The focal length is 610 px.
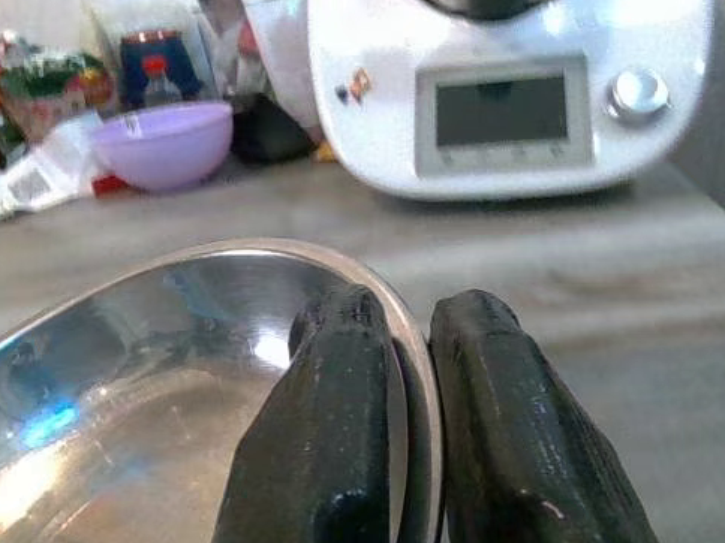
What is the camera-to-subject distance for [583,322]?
29.1 cm

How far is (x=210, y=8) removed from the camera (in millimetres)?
653

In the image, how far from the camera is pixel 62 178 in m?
0.62

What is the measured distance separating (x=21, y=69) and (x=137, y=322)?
0.55 m

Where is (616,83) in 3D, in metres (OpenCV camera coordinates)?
(0.166, -0.123, 0.402)

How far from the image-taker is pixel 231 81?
2.176ft

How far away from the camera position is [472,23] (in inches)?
17.56

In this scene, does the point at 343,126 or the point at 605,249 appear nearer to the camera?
the point at 605,249

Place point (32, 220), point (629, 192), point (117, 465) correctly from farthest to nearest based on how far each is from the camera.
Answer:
point (32, 220) > point (629, 192) > point (117, 465)

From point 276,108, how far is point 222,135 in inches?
2.98

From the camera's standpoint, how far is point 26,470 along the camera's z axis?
0.587ft

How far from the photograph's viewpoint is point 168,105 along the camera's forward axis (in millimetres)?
652

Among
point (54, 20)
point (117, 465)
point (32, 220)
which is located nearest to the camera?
point (117, 465)

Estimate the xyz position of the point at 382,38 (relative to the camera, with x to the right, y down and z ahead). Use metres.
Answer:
(0.016, -0.173, 0.460)

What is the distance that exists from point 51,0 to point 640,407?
0.75m

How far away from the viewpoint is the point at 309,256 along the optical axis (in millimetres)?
150

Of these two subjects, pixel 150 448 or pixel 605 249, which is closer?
pixel 150 448

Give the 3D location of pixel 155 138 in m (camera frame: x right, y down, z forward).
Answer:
(-0.180, -0.116, 0.540)

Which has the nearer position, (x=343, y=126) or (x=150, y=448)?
(x=150, y=448)

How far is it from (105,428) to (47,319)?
0.04 m

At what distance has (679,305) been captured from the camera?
0.29 metres

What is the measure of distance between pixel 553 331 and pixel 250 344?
0.547 feet

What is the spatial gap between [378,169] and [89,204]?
316mm
